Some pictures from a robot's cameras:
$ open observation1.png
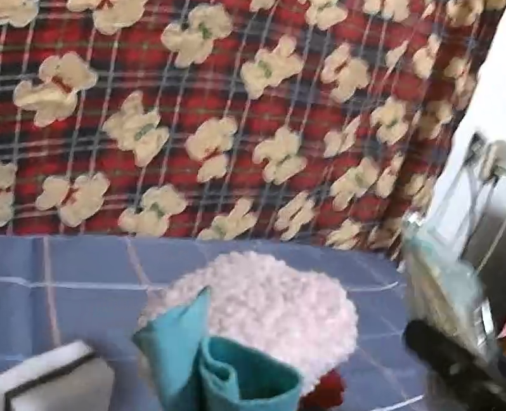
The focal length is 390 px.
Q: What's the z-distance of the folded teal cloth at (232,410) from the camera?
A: 2.9 in
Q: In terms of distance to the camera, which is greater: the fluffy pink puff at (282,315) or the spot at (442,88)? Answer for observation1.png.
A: The spot at (442,88)
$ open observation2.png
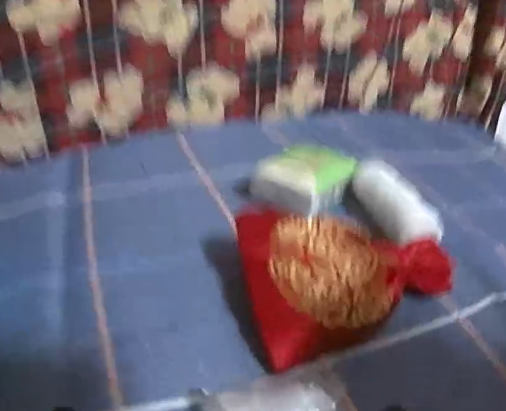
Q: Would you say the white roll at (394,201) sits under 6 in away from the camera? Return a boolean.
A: False
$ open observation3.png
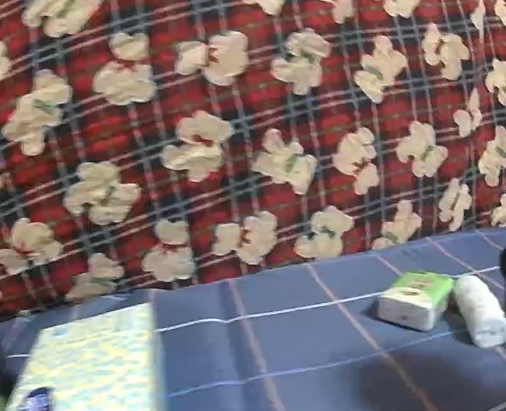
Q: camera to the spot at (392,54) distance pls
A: 17.4 in
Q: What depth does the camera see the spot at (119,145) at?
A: 14.9 in
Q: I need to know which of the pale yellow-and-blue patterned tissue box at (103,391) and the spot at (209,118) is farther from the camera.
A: The spot at (209,118)
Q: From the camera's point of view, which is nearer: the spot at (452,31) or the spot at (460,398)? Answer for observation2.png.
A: The spot at (460,398)
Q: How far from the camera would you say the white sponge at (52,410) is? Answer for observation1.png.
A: 4.9 in
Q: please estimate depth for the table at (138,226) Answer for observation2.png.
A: 9.5 in
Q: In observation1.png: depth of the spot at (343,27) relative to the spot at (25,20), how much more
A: 7.4 in
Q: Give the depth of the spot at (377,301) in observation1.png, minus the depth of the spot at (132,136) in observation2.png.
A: 4.1 in
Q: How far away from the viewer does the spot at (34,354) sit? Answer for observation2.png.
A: 5.9 in
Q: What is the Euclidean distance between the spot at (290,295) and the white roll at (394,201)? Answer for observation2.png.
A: 4.6 in
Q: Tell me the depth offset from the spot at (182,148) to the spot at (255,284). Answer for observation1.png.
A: -11.2 in
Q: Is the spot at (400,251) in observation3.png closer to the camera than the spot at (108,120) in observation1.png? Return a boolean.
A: False
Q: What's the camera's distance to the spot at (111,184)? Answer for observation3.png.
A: 15.2 in
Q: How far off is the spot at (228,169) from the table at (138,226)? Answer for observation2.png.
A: 4.0 in
